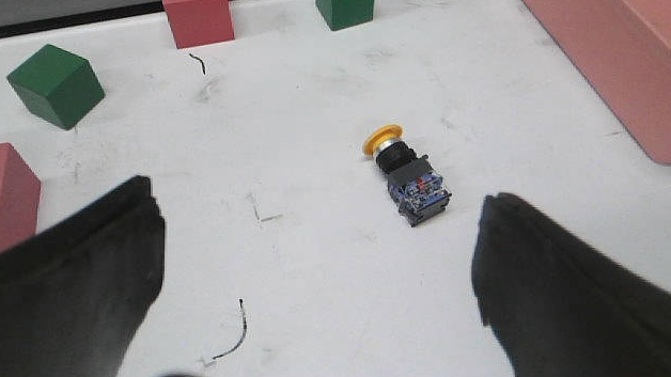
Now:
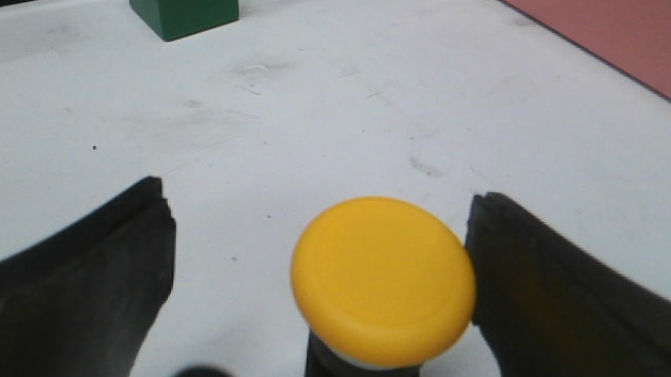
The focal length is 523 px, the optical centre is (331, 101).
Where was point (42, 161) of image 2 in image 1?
[276, 90]
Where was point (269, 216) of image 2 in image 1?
[367, 132]
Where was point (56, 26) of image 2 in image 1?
[279, 14]
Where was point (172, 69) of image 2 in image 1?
[334, 49]
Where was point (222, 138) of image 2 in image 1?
[353, 91]
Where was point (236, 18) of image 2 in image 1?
[371, 19]
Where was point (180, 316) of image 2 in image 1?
[327, 163]
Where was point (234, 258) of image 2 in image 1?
[350, 147]
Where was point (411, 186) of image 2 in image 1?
[436, 131]
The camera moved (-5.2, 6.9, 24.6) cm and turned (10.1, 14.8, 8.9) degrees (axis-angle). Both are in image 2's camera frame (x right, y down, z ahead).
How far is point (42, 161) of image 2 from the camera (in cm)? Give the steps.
Match in image 1: (276, 90)
Lens distortion: small
Without the rotation = (276, 90) rotated by (-10.1, -14.8, -8.9) degrees = (137, 206)
Shift in x = 137 − 42 = 95 px
Pixels from centre = 137 − 331 = -194 px
Depth = (focal length × move right − pixels from centre × move ahead) / shift = (523 × (-5.2) − (-194) × 24.6) / 95 = (-2719.6 − (-4772.4)) / 95 = 2052.8 / 95 = 21.6 cm
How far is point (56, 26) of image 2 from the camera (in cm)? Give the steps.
Match in image 1: (279, 14)
Lens distortion: small
Without the rotation = (279, 14) rotated by (-10.1, -14.8, -8.9) degrees = (131, 125)
Shift in y = 125 − 26 = 99 px
Pixels from centre = 125 − 101 = 24 px
Depth = (focal length × move down − pixels from centre × move ahead) / shift = (523 × 6.9 − 24 × 24.6) / 99 = (3608.7 − 590.4) / 99 = 3018.3 / 99 = 30.5 cm
